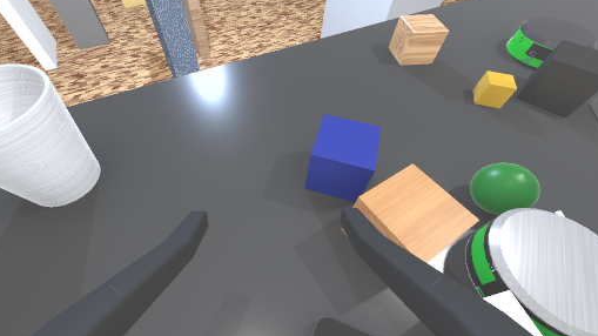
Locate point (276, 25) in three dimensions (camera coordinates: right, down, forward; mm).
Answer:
(-193, -1162, 2154)

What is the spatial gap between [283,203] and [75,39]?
235.2cm

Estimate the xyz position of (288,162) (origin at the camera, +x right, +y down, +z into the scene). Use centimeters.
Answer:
(-1.1, -0.5, 25.4)

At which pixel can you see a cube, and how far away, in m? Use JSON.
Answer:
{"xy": [415, 213], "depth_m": 0.171}

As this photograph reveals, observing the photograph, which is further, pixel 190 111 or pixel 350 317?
pixel 190 111

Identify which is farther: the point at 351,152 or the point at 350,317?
the point at 351,152

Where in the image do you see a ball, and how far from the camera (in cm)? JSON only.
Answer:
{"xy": [504, 188], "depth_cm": 21.0}

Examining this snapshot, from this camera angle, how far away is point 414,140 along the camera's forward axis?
0.937 ft

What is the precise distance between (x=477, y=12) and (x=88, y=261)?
0.647m

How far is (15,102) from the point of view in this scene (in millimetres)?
188

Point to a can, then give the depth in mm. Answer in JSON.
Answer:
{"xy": [559, 277], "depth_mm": 173}

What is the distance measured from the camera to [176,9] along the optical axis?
1.155 meters

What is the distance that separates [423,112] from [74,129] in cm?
34.2

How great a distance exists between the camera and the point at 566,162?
11.13 inches

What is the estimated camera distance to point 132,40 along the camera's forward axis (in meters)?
1.888

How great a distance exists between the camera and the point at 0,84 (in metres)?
0.177

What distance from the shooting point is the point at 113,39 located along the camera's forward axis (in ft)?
6.176

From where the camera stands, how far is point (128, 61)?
172.5cm

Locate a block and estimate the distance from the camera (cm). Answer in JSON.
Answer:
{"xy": [417, 39], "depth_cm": 34.2}

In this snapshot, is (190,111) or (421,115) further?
(421,115)

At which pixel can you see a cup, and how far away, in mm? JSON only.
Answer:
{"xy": [13, 152], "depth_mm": 148}

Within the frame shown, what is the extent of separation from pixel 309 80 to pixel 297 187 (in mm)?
163
